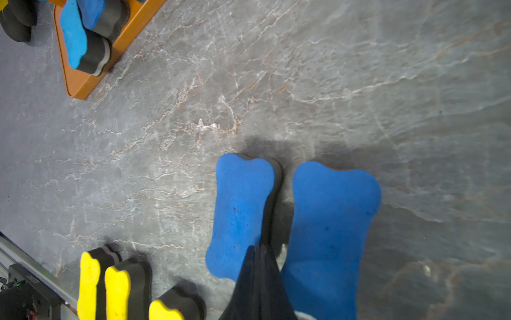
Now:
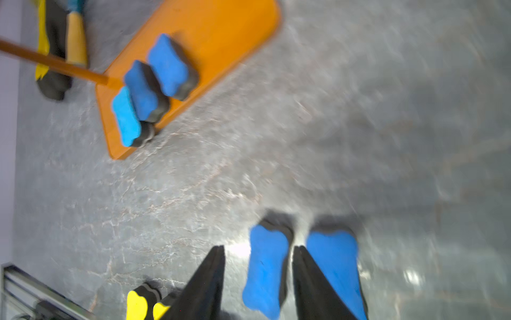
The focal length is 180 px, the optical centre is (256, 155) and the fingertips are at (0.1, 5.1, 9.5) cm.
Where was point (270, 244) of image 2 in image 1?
[248, 181]
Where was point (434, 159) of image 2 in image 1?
out of view
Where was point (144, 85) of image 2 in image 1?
out of view
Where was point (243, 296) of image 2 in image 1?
[207, 260]
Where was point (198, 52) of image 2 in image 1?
out of view
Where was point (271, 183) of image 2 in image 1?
[255, 102]
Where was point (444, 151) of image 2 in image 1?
out of view
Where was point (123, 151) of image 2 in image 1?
[80, 85]
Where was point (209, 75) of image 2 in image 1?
out of view
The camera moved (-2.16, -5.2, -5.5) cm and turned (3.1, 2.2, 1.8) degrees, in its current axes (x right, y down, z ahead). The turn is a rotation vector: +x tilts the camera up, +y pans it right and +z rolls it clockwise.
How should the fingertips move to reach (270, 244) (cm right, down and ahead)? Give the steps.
In image 1: (248, 181)
Lens distortion: small, but non-square pixels can throw off triangulation
Estimated depth ≈ 15.6 cm
Right of the camera ≈ 1.2 cm
Down from the camera ≈ 7.2 cm
Offset = (right, down, depth) - fingertips = (1.2, 7.2, 15.6) - (0.1, 5.1, 9.5) = (1.1, 2.1, 6.1) cm
Is that point where the fingertips would close? no
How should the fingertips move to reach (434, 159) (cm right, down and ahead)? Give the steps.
In image 1: out of view, so can't triangulate
Estimated depth ≈ 13.0 cm
Right of the camera = (x - centre x) * depth / focal length = (434 - 256) * 13.0 / 180 = 12.9 cm
Down from the camera = (y - centre y) * depth / focal length = (159 - 155) * 13.0 / 180 = 0.3 cm
Offset = (right, down, depth) - fingertips = (12.9, 0.3, 13.0) - (0.1, 5.1, 9.5) = (12.8, -4.8, 3.5) cm
Is that point where the fingertips would close? no
